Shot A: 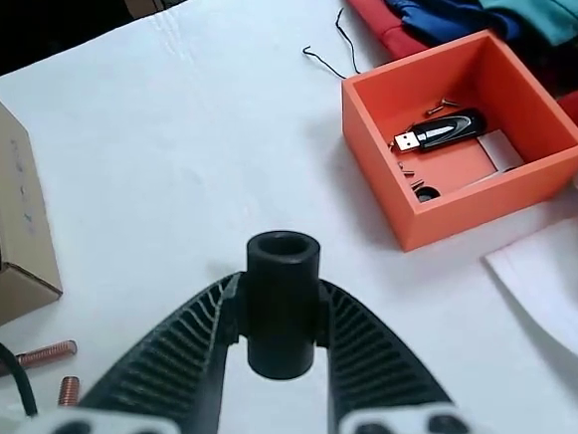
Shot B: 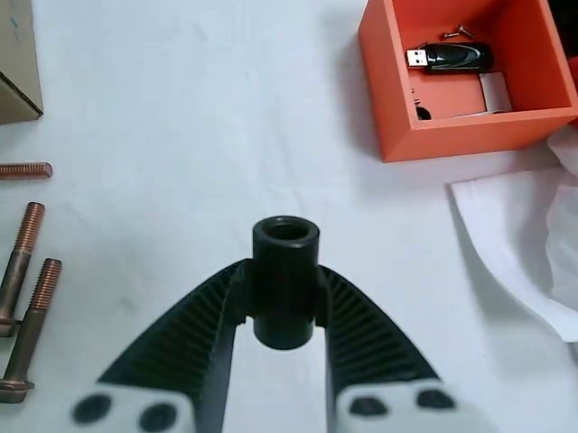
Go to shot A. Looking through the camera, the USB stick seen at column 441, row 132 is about 29.1 cm away.
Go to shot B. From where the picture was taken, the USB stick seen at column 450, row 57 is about 27.1 cm away.
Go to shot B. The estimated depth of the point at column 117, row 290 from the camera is 23.3 cm.
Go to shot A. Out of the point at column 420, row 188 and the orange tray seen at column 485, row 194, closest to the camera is the orange tray seen at column 485, row 194.
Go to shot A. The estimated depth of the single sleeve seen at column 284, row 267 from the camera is 12.1 cm.
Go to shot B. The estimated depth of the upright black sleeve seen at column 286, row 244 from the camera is 11.9 cm.
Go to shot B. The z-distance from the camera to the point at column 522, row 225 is 25.8 cm.
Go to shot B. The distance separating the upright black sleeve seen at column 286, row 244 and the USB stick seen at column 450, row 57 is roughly 21.7 cm.
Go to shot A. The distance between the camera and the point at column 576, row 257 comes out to 25.1 cm.
